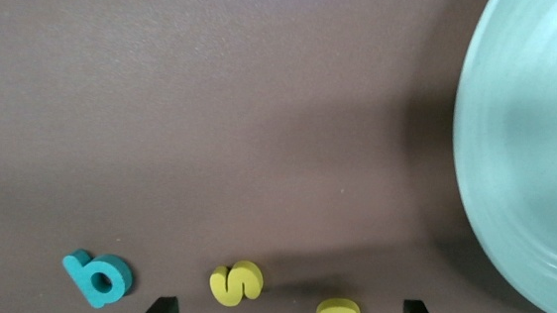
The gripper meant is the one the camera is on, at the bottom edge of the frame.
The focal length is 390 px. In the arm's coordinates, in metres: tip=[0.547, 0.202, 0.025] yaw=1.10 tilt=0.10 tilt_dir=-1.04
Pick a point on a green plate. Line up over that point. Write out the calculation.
Green plate: pixel (554, 157)
Where the gripper would land: (301, 274)
Gap right in the image: about 0.115 m
Gap up in the image: about 0.061 m
Image right, in the arm's axes = (cos(yaw), sin(yaw)) = (cos(1.10), sin(1.10)) = (0.454, 0.891)
Image up, in the arm's axes = (-sin(yaw), cos(yaw)) = (-0.891, 0.454)
Move = gap right * image right + gap up * image up = 0.115 * (0.454, 0.891) + 0.061 * (-0.891, 0.454) = (-0.002, 0.130) m
Target = tip + move = (0.547, 0.202) + (-0.002, 0.130) = (0.545, 0.332) m
Length of the move = sqrt((-0.002)^2 + 0.130^2) = 0.130 m
Lined up to begin with (within 0.02 m)? 0.130 >= 0.02, so no
